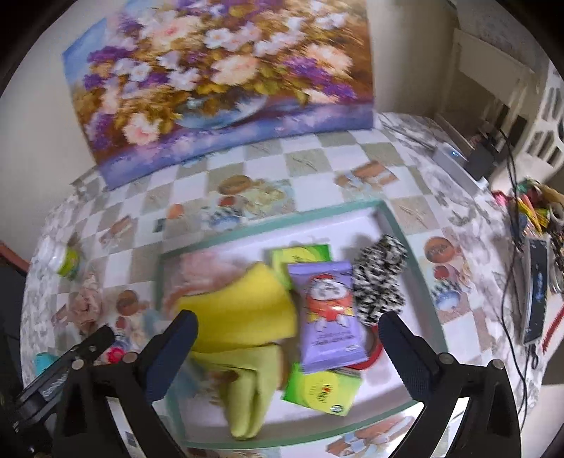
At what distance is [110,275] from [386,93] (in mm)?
670

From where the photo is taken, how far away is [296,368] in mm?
168

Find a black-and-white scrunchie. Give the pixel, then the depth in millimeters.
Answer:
(379, 282), 201 millimeters

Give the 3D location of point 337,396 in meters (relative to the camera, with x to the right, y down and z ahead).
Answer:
(0.046, 0.131, 0.155)

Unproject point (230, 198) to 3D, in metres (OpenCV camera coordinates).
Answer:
(-0.082, -0.072, 0.305)

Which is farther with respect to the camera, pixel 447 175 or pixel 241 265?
pixel 447 175

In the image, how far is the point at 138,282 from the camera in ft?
0.853

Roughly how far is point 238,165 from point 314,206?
0.502 ft

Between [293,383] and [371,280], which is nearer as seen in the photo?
[293,383]

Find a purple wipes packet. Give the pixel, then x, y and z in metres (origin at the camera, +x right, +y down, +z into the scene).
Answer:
[328,314], at (0.038, 0.058, 0.182)

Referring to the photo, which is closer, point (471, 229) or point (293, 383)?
point (293, 383)

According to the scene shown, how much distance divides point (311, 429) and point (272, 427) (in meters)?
0.040

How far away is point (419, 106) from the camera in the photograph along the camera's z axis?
0.386 m

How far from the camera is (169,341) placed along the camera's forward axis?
0.076 meters

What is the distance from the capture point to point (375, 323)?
18.4cm

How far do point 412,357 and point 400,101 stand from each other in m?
0.554

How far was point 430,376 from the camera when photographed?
0.055 m

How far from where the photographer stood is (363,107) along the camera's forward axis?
0.324 m

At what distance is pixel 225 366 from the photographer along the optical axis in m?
0.148
